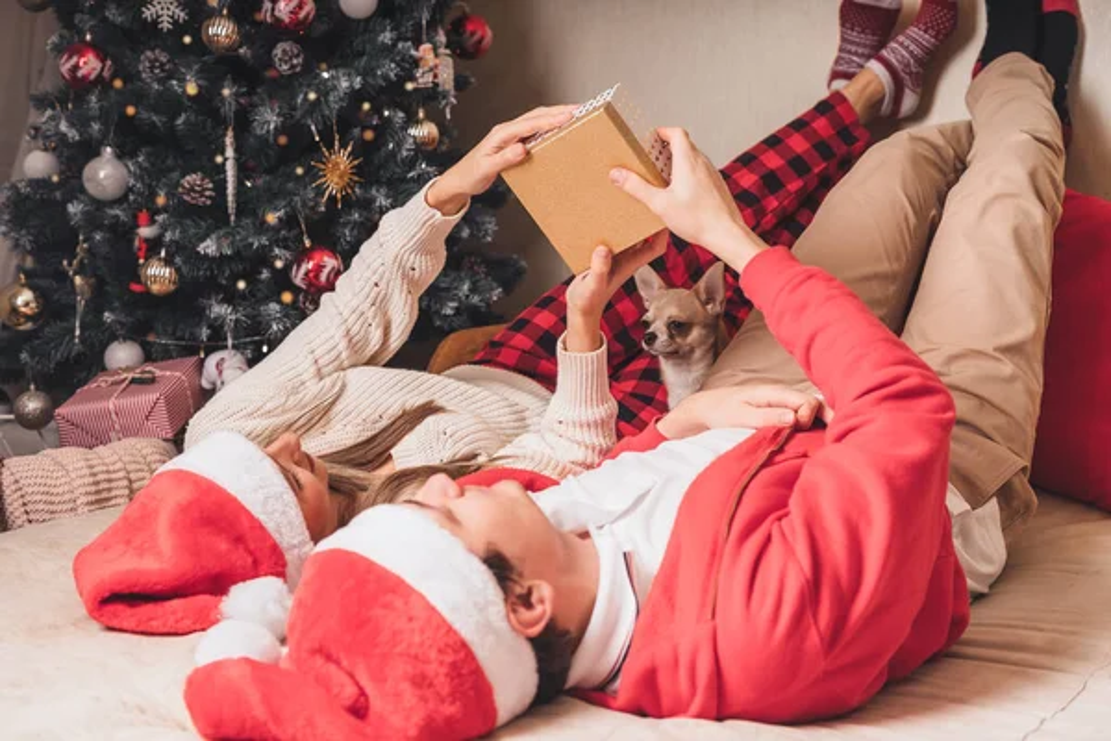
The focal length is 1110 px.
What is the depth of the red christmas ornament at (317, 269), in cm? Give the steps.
Opposite edges: (291, 269), (343, 269)
True span ≈ 11.1 cm
Apparent span = 343 - 291 = 52 px
Distance from the camera = focal length * true span / apparent span = 1110 * 11.1 / 52 = 236.9 cm
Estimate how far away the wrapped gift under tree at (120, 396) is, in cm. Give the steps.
Opposite edges: (54, 419), (205, 395)
True span ≈ 32.1 cm
Apparent span = sqrt((205 - 54)^2 + (419 - 395)^2) = 153 px
Distance from the camera = focal length * true span / apparent span = 1110 * 32.1 / 153 = 232.9 cm
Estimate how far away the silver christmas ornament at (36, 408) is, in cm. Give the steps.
Opposite edges: (32, 385), (32, 430)
True span ≈ 10.3 cm
Apparent span = 430 - 385 = 45 px
Distance from the camera = focal length * true span / apparent span = 1110 * 10.3 / 45 = 254.1 cm
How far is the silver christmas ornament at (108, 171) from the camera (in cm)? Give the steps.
Opposite edges: (90, 159), (122, 197)
True span ≈ 10.4 cm
Apparent span = sqrt((122 - 90)^2 + (197 - 159)^2) = 50 px
Distance from the camera = focal length * true span / apparent span = 1110 * 10.4 / 50 = 230.9 cm
